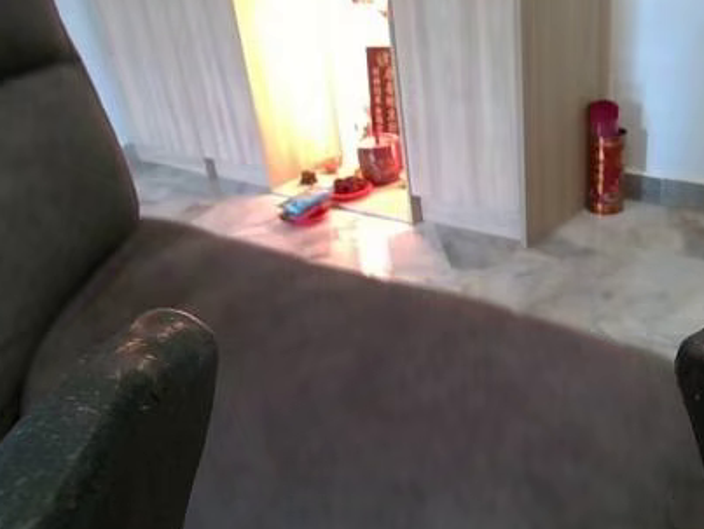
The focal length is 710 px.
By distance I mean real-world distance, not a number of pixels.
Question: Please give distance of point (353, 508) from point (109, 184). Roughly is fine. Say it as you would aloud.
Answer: forty-eight centimetres

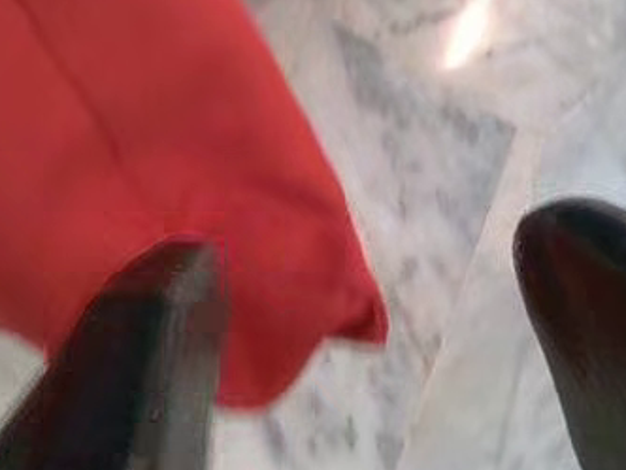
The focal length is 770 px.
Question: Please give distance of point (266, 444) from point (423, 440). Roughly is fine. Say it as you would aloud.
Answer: twenty centimetres

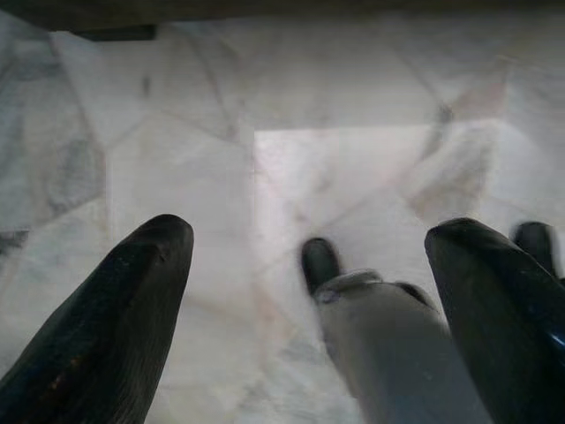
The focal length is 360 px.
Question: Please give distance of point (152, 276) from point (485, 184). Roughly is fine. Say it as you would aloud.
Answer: sixty-seven centimetres

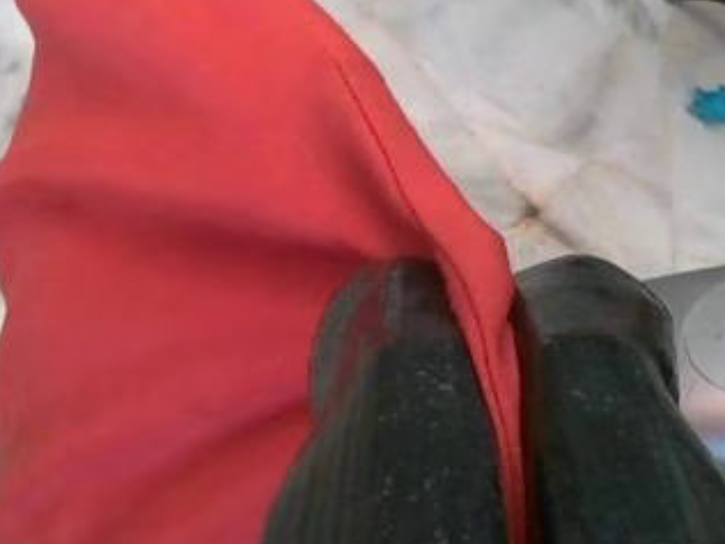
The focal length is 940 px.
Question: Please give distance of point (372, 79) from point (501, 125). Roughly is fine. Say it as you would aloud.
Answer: one hundred nineteen centimetres

